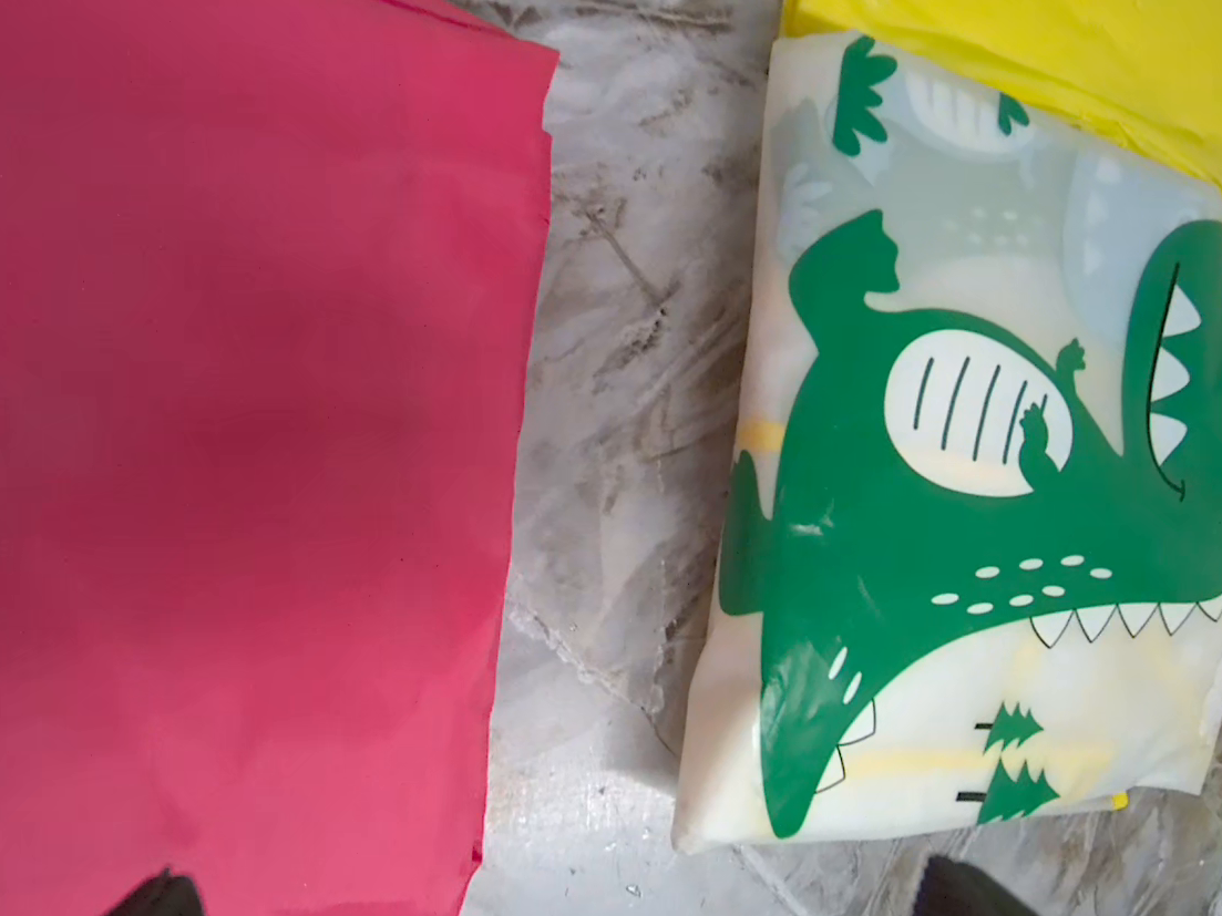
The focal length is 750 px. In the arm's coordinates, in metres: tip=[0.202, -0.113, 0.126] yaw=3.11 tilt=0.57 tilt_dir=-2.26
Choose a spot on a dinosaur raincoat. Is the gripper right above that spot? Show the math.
Dinosaur raincoat: pixel (986, 486)
Where the gripper would land: (432, 700)
Error right in the picture ≈ 0.154 m
Error up in the picture ≈ 0.044 m
Picture right, in the arm's axes = (cos(yaw), sin(yaw)) = (cos(3.11), sin(3.11)) = (-1.000, 0.032)
Picture up, in the arm's axes = (-sin(yaw), cos(yaw)) = (-0.032, -1.000)
Move = error right * picture right + error up * picture up = 0.154 * (-1.000, 0.032) + 0.044 * (-0.032, -1.000) = (-0.155, -0.039) m
New position = tip + move = (0.202, -0.113) + (-0.155, -0.039) = (0.047, -0.152) m
Distance to move = sqrt((-0.155)^2 + (-0.039)^2) = 0.160 m
Lined up (within 0.02 m)? 0.160 >= 0.02, so no
